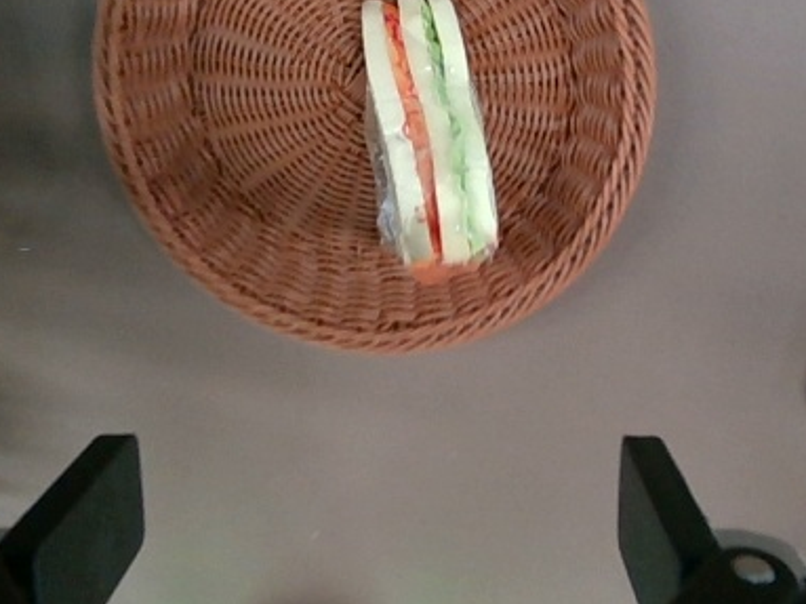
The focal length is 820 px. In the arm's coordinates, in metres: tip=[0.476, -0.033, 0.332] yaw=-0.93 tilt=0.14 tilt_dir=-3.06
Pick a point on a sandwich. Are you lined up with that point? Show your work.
Sandwich: at (430, 152)
Going straight down, the gripper lands at: (454, 159)
Error right in the picture ≈ -0.011 m
Error up in the picture ≈ 0.003 m
Picture right, in the arm's axes = (cos(yaw), sin(yaw)) = (cos(-0.93), sin(-0.93)) = (0.598, -0.802)
Picture up, in the arm's axes = (-sin(yaw), cos(yaw)) = (0.802, 0.598)
Move = error right · picture right + error up · picture up = -0.011 · (0.598, -0.802) + 0.003 · (0.802, 0.598) = (-0.004, 0.011) m
Goal = tip + move = (0.476, -0.033) + (-0.004, 0.011) = (0.472, -0.022) m
Length of the move = √((-0.004)² + 0.011²) = 0.012 m
Lined up (within 0.02 m)? 0.012 < 0.02, so yes
